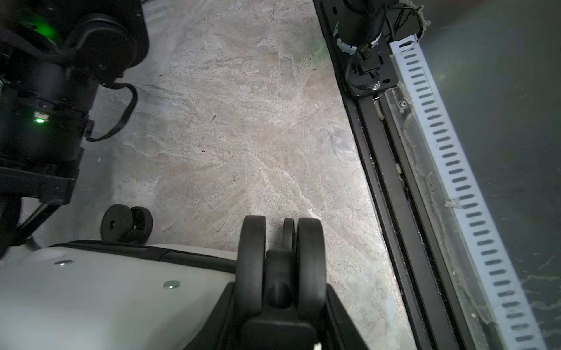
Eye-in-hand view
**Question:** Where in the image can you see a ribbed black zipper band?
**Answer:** I can't answer that: there isn't a ribbed black zipper band in the photo.

**Question:** please estimate depth for the wheel at <280, 251>
In m, please. Tell me briefly.
**Answer:** Somewhere near 0.090 m.

